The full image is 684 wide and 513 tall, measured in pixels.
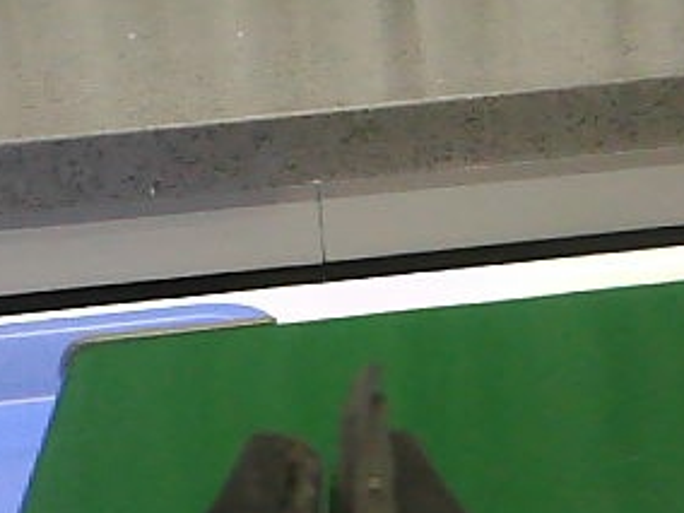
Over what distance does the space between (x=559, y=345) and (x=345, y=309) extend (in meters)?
0.21

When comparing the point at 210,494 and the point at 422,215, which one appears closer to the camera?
the point at 210,494

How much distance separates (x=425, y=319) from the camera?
43.6 centimetres

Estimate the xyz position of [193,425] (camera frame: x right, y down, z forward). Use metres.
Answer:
(-0.048, 0.055, 0.385)

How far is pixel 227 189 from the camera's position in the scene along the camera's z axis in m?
0.61

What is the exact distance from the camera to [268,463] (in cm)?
10.6

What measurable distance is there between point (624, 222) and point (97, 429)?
350 millimetres

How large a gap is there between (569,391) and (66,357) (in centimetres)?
18.3

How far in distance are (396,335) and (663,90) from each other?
0.25m

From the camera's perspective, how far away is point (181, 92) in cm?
65.4

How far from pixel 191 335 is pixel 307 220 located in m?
0.20

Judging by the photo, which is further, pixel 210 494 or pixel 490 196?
pixel 490 196

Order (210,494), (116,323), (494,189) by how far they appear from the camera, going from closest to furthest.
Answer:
(210,494), (116,323), (494,189)

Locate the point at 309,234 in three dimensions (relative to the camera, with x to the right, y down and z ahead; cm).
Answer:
(-1.7, -1.2, 63.2)

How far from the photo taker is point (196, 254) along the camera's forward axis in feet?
2.08

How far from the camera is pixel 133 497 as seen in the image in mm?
351

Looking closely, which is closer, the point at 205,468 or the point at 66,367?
the point at 205,468

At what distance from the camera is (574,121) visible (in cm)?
60.6

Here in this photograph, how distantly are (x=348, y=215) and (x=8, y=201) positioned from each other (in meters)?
0.18

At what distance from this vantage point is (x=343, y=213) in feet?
2.06

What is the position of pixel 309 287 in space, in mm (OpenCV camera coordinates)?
(-18, 17, 634)

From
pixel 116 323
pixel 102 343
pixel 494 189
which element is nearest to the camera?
pixel 102 343

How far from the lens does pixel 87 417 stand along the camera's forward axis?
0.40 m
